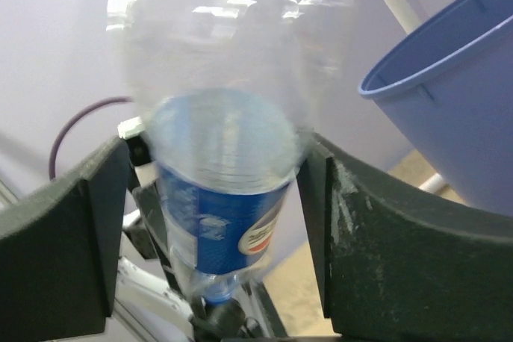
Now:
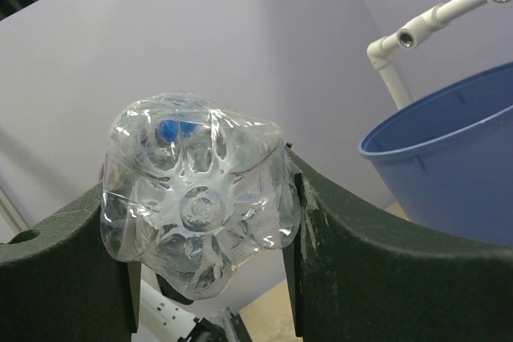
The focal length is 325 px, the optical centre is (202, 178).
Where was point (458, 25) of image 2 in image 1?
out of view
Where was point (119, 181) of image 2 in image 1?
moved
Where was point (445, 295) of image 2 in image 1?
on the gripper
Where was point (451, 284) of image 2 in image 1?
on the gripper
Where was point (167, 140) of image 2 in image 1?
moved
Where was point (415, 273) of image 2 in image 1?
on the gripper
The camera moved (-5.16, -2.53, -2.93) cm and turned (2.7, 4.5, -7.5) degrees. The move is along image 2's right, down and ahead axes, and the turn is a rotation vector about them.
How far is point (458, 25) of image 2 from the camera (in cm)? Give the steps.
Same point in image 1: out of view, so can't triangulate
Estimated depth ≈ 55.4 cm
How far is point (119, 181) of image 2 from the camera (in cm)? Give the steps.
Same point in image 1: it moved, so can't triangulate
Estimated depth ≈ 9.6 cm
